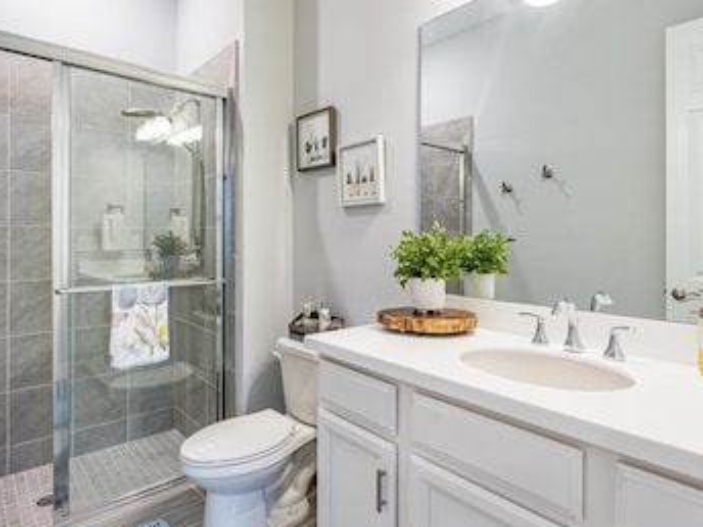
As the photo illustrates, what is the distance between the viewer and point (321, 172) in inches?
85.7

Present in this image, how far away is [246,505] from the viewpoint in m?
1.77

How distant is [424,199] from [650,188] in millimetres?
732

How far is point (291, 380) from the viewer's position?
205 cm

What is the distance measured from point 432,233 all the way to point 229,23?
5.09 feet

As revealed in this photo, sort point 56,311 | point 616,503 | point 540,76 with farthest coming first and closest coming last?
point 56,311 > point 540,76 > point 616,503

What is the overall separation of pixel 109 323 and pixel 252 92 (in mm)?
1250

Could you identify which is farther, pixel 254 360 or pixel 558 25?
pixel 254 360

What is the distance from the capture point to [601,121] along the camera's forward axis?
1.28m

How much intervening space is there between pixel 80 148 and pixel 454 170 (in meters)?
1.55

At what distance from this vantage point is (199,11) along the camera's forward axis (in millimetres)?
2507

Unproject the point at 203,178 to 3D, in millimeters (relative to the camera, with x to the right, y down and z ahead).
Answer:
(-740, -433, 2279)

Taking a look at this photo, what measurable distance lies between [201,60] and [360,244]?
147 centimetres

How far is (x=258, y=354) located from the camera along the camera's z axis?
2.26m

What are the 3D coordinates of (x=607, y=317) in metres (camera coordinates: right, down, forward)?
(0.69, 0.14, 1.26)

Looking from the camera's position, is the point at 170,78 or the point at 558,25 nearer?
the point at 558,25

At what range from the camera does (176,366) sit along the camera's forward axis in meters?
2.31

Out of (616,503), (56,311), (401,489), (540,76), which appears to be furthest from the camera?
(56,311)

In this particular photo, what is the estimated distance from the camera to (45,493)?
85.6 inches

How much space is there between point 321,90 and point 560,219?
128 cm

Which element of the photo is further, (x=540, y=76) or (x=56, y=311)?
(x=56, y=311)

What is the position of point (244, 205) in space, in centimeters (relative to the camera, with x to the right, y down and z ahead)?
(-52, -29, 221)

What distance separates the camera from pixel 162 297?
219 centimetres
